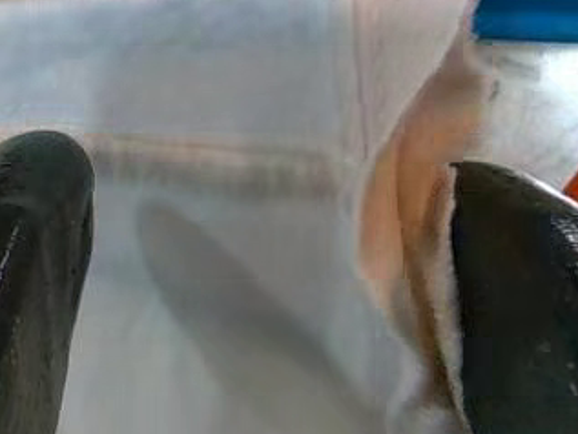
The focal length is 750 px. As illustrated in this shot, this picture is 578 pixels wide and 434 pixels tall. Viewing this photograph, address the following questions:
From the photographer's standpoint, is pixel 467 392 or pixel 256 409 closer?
pixel 467 392

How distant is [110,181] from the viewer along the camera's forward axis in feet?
0.365

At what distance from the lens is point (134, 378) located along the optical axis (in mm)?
126

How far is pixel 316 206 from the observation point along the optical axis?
0.100 meters

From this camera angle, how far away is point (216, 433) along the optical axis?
0.412ft

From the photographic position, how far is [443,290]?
0.084 meters

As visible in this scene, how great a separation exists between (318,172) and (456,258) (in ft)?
0.075

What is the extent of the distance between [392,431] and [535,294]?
3.3cm

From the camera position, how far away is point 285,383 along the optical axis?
0.117 m

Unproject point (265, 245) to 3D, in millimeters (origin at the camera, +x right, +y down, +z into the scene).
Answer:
(-4, 4, 108)

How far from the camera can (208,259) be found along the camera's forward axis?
0.374ft

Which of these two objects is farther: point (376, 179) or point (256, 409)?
point (256, 409)

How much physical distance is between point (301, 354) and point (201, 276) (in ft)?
0.063

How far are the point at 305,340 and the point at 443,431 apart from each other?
27 mm

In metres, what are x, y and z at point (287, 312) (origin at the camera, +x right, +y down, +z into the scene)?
(0.000, 0.014, 0.111)

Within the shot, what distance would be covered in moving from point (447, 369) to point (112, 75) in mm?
61

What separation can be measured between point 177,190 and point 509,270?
0.167 feet

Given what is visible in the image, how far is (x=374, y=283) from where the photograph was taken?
0.089 m

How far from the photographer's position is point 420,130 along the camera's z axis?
89mm

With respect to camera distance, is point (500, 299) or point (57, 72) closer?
point (500, 299)

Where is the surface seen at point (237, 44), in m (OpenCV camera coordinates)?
(-0.007, -0.023, 0.097)
